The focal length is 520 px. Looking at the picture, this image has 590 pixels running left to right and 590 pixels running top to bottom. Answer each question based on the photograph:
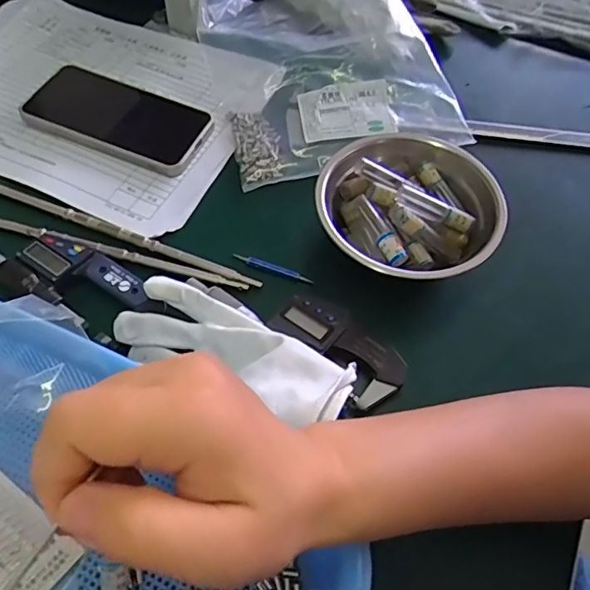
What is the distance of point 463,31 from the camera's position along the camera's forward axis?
528 millimetres

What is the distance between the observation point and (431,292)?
0.384m

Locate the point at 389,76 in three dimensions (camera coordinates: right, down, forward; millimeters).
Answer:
(84, -194, 461)

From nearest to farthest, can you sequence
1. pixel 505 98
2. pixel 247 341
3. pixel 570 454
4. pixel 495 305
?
pixel 570 454
pixel 247 341
pixel 495 305
pixel 505 98

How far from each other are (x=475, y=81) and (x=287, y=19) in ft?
0.669

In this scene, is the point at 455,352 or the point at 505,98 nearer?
the point at 455,352

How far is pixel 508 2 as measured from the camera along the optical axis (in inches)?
21.25

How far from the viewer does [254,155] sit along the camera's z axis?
0.430 metres

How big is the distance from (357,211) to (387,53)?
195 mm

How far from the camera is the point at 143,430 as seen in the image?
0.150m

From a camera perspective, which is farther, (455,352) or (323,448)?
(455,352)

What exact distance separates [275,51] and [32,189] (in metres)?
0.242

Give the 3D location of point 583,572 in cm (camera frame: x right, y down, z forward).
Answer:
(27.0, 25.9, 48.5)

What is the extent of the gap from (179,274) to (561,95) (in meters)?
0.400

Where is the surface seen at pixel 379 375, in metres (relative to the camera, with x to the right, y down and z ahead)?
(0.053, 0.051, 0.328)

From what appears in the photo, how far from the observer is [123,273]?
361mm

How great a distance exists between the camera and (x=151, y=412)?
15.2 cm

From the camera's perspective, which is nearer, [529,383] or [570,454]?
[570,454]

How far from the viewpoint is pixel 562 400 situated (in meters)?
0.254

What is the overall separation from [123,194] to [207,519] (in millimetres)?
316

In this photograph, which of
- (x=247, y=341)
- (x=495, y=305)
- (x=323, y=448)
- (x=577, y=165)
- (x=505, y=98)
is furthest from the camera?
(x=505, y=98)

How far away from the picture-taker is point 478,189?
37.5 cm
